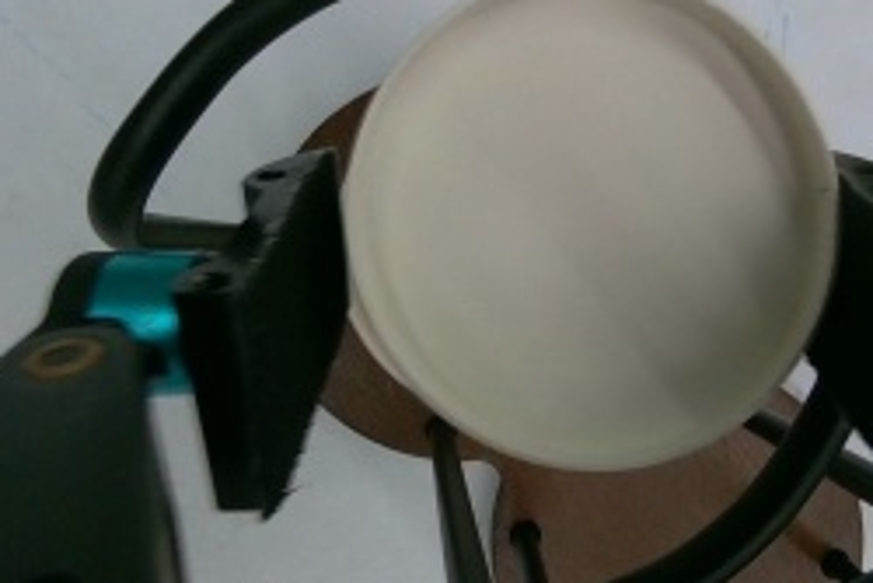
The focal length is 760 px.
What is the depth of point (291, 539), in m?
0.214
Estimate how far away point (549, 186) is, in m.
0.095
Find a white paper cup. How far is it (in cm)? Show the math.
Position in the image: (591, 183)
Edges: (403, 60), (777, 380)
Apparent span = sqrt((777 - 403)^2 + (380 - 60)^2) = 492 px
True span ≈ 6.0 cm
Distance from the camera = focal length * true span / apparent span = 760 * 6.0 / 492 = 9.3 cm
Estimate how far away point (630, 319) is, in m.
0.094
